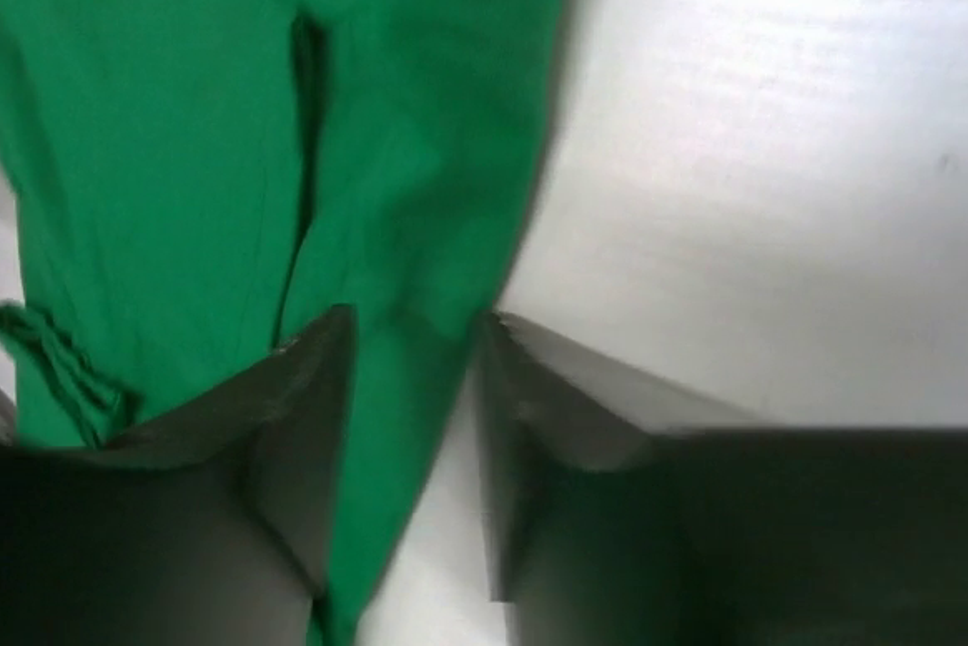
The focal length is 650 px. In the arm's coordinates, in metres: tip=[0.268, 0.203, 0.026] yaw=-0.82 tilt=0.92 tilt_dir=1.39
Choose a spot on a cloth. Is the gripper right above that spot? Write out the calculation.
Cloth: pixel (281, 125)
Where the gripper would land: (433, 321)
Gap right in the image ≈ -0.049 m
Gap up in the image ≈ 0.046 m
Image right, in the arm's axes = (cos(yaw), sin(yaw)) = (cos(-0.82), sin(-0.82)) = (0.682, -0.731)
Image up, in the arm's axes = (-sin(yaw), cos(yaw)) = (0.731, 0.682)
Move = gap right × image right + gap up × image up = -0.049 × (0.682, -0.731) + 0.046 × (0.731, 0.682) = (0.000, 0.067) m
New position = tip + move = (0.268, 0.203) + (0.000, 0.067) = (0.268, 0.270) m
Distance to move = √(0.000² + 0.067²) = 0.067 m
Lined up (within 0.02 m)? 0.067 ≥ 0.02, so no
